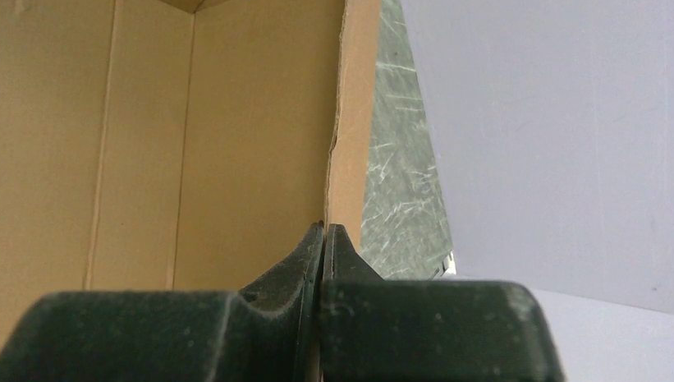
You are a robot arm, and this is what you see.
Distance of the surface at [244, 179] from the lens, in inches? 10.7 in
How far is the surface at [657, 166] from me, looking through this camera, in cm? 41.4 cm
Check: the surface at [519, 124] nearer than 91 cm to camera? Yes
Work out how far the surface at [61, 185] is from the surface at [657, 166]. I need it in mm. 598 mm
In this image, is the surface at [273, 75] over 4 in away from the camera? Yes
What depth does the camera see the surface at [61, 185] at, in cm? 24.8 cm
